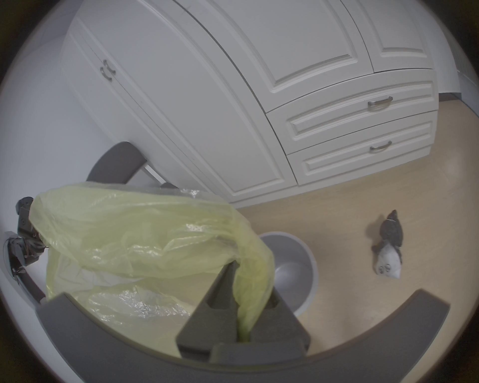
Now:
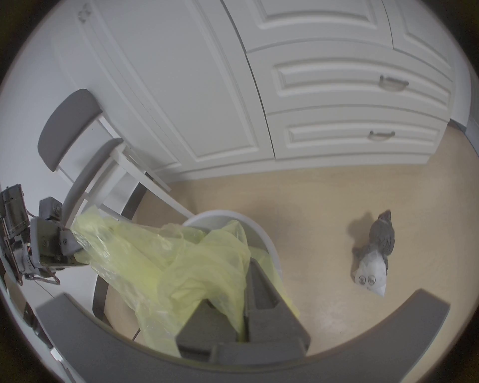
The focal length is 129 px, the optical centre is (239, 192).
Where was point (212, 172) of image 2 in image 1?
[247, 202]
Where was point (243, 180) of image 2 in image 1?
[274, 205]
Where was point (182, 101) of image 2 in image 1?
[220, 152]
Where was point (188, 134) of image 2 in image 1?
[226, 175]
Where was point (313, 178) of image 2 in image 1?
[332, 195]
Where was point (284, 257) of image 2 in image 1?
[318, 263]
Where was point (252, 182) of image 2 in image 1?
[282, 206]
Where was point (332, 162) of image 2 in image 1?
[345, 178]
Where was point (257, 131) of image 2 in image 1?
[281, 167]
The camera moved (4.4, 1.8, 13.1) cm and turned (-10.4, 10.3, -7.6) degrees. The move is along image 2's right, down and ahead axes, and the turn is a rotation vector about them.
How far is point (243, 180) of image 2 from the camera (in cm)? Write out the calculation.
Match in image 1: (274, 205)
Lens distortion: small
Without the rotation = (274, 205) rotated by (10.4, -10.3, 7.6) degrees = (250, 184)
Disparity in x = 250 − 243 = 7 px, too small to triangulate
Depth by eye ≈ 59.6 cm
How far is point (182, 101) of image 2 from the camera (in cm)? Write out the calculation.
Match in image 1: (220, 152)
Lens distortion: too large to triangulate
Depth by eye ≈ 34.4 cm
